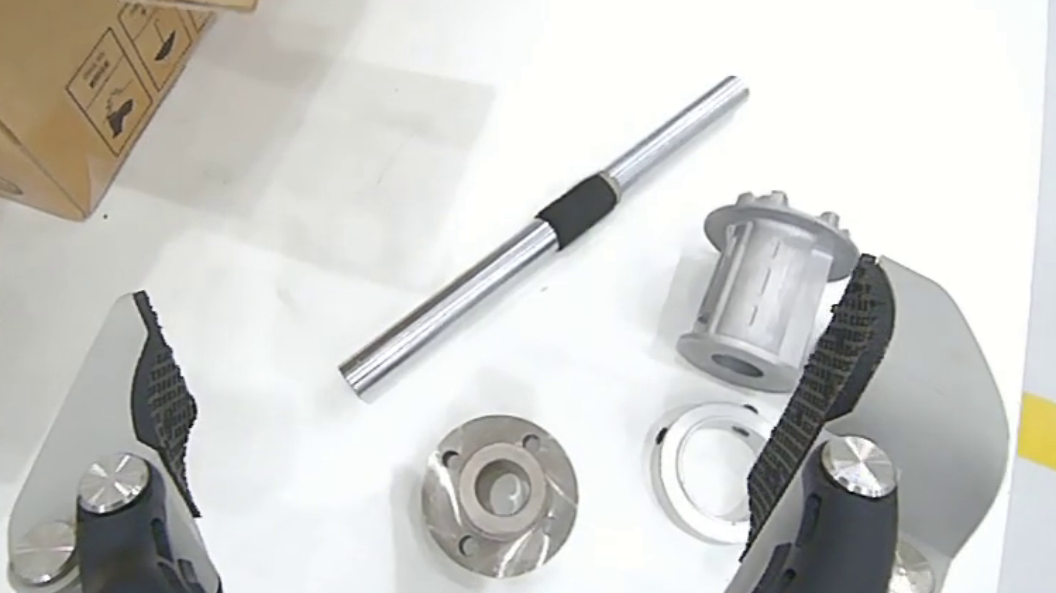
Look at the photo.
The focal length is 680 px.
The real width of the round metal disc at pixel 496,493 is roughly 2.2 inches.
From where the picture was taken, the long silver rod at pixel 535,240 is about 10.9 inches away.
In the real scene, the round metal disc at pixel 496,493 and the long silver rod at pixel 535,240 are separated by 3.9 inches, point to point.
